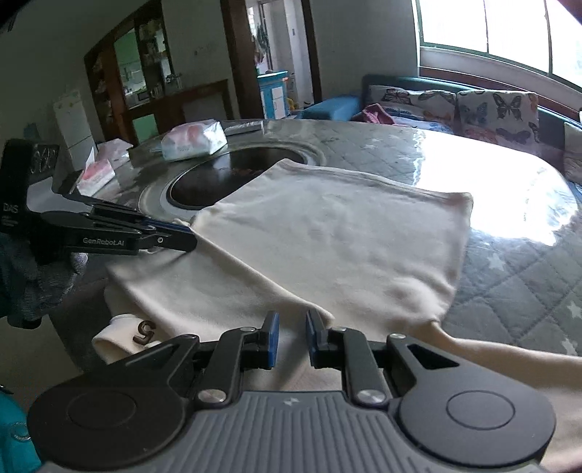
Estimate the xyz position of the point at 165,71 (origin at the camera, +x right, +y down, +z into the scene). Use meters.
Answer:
(-1.620, -2.314, 2.643)

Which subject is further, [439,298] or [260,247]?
[260,247]

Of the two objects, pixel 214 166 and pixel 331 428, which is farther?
pixel 214 166

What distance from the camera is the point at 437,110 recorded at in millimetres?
1397

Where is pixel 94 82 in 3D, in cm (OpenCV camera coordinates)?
(-336.0, -288.8, 300.0)

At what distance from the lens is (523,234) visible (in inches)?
8.98

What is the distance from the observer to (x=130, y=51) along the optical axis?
296.3 cm

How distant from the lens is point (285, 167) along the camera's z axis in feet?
1.309

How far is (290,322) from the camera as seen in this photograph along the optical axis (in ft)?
0.526

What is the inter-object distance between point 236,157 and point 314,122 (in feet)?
0.846

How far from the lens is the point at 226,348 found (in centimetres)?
8.3

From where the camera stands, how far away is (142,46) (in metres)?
2.350

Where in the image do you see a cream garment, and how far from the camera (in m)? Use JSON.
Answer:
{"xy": [327, 233], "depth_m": 0.262}

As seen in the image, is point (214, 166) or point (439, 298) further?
point (214, 166)

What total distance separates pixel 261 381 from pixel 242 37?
9.131ft

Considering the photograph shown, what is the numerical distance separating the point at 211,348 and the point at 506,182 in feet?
1.511

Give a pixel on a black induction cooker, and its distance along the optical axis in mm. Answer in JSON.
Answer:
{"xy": [226, 178], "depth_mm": 417}

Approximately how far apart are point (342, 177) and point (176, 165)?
36.2 centimetres

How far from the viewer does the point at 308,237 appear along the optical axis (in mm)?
260
